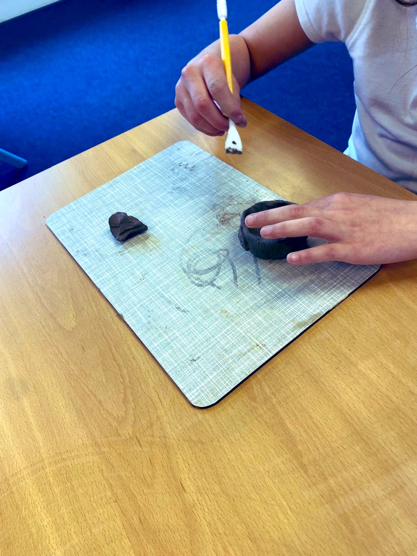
dist the paintbrush handle at column 226, row 53 to the textured placemat at column 198, row 270? In inches, please. Roughly is fine.
9 inches.

Of pixel column 312, row 344 and the paintbrush handle at column 226, row 53, which lies nearer to the camera?
Pixel column 312, row 344.

Of the two, pixel column 415, row 347 and pixel column 203, row 67, which is closest to the camera?
Pixel column 415, row 347.

Does pixel column 78, row 469 lie farther from the camera than the textured placemat at column 198, row 270? (yes/no)
No.

what is distance between pixel column 415, row 347 and pixel column 203, row 67
In inches, please. Roughly is fine.
14 inches.

Straight-line distance, pixel column 78, row 469 to pixel column 312, row 344? In inches, please. Roughly is fine.
9 inches.

